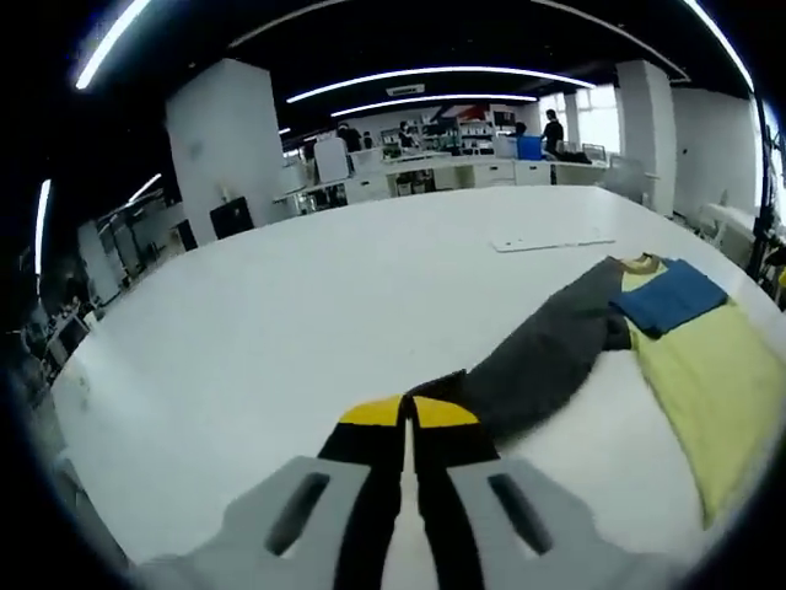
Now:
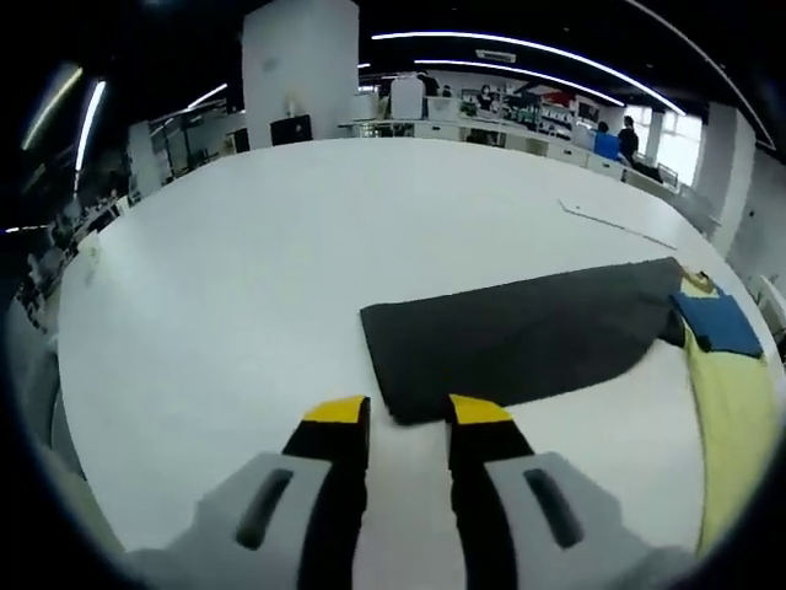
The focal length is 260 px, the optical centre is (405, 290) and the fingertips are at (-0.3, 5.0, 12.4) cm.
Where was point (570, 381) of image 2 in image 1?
[528, 419]
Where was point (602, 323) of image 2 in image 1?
[544, 363]
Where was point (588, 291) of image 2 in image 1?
[525, 338]
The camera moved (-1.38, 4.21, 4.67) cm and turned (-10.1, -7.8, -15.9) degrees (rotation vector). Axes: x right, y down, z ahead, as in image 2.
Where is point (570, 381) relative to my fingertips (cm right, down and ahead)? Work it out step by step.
Same point in image 1: (528, 419)
Lens distortion: too large to triangulate
Depth by eye ~ 13.4 cm
Right of the camera ~ 10.5 cm
Down from the camera ~ 5.8 cm
Offset = (right, down, depth) - fingertips = (10.5, 5.8, 13.4) - (-0.3, 5.0, 12.4) = (10.8, 0.8, 1.0) cm
Is that point where the fingertips would close? no
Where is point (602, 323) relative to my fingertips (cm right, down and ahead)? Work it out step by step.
Same point in image 1: (544, 363)
Lens distortion: too large to triangulate
Depth by eye ~ 16.5 cm
Right of the camera ~ 16.0 cm
Down from the camera ~ 2.7 cm
Offset = (right, down, depth) - fingertips = (16.0, 2.7, 16.5) - (-0.3, 5.0, 12.4) = (16.3, -2.3, 4.1) cm
Is that point where the fingertips would close? no
